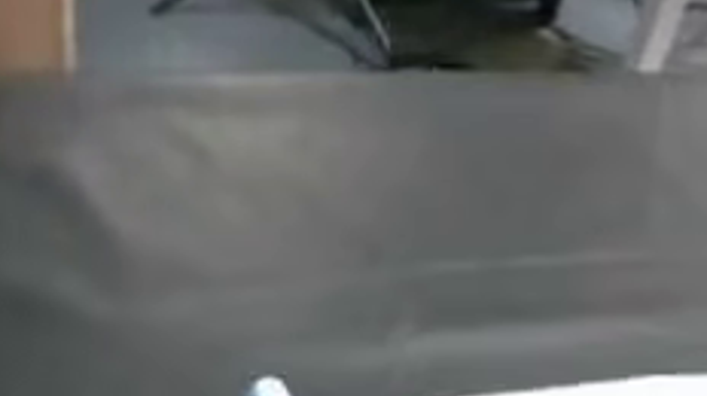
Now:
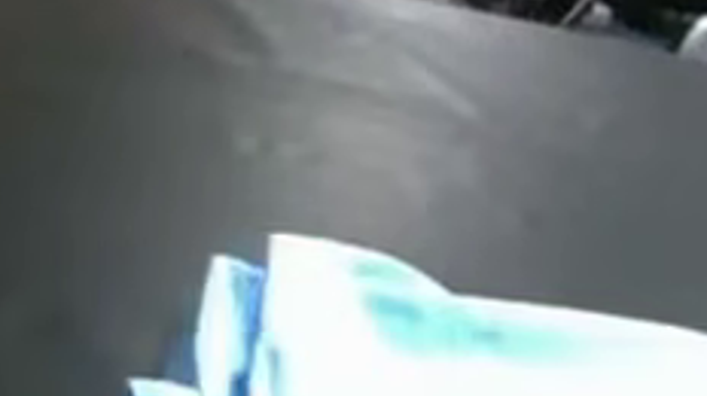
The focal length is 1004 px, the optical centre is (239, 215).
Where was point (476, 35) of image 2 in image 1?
[351, 122]
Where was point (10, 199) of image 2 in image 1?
out of view
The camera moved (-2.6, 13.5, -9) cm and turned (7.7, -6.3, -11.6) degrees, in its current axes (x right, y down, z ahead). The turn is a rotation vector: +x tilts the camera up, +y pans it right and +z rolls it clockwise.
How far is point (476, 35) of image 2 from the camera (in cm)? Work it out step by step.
Match in image 1: (351, 122)
Lens distortion: small
Without the rotation = (351, 122) rotated by (-7.7, 6.3, 11.6) degrees = (467, 292)
Disparity in y = 292 - 35 = 257 px
Pixels from centre = 292 - 215 = 77 px
Depth = (focal length · move down - pixels from centre · move ahead) / disparity = (1004 · 13.5 - 77 · (-9)) / 257 = (13554 - (-693)) / 257 = 14247 / 257 = 55.4 cm
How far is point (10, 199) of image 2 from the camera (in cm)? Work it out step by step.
Match in image 1: out of view, so can't triangulate
Depth by eye ≈ 32.2 cm
